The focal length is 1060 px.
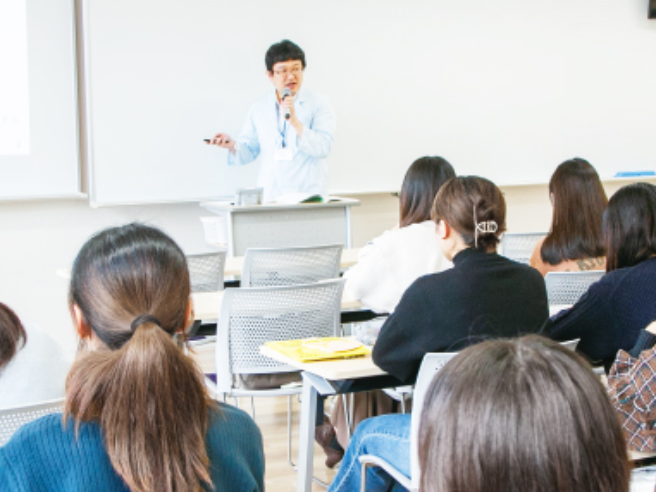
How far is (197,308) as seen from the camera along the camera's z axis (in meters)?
3.99

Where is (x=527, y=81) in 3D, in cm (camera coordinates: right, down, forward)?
(136, -112, 729)

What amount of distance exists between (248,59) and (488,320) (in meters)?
3.94

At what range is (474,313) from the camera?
2865 mm

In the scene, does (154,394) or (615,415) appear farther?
(154,394)

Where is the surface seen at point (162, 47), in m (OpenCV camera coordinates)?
(-0.97, -1.16, 6.19)

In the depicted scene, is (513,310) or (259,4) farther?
(259,4)

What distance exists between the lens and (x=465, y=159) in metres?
7.17

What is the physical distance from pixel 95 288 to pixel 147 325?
14 centimetres

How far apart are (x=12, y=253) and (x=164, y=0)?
1.72m

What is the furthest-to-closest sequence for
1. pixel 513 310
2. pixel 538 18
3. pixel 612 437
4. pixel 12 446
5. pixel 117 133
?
1. pixel 538 18
2. pixel 117 133
3. pixel 513 310
4. pixel 12 446
5. pixel 612 437

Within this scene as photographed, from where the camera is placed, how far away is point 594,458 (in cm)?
94

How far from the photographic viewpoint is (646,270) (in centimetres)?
312

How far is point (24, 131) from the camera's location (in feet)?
19.6

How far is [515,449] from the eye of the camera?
926mm

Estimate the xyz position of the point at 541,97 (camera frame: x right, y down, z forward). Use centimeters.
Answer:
(147, -102, 735)

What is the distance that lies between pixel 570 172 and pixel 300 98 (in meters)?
2.44

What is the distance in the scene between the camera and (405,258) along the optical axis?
3.90m

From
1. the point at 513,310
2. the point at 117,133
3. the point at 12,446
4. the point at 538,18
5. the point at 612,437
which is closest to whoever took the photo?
the point at 612,437

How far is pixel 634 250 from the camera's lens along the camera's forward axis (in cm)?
323

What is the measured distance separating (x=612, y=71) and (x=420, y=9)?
1.56 meters

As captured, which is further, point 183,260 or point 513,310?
point 513,310

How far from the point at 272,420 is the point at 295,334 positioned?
124cm
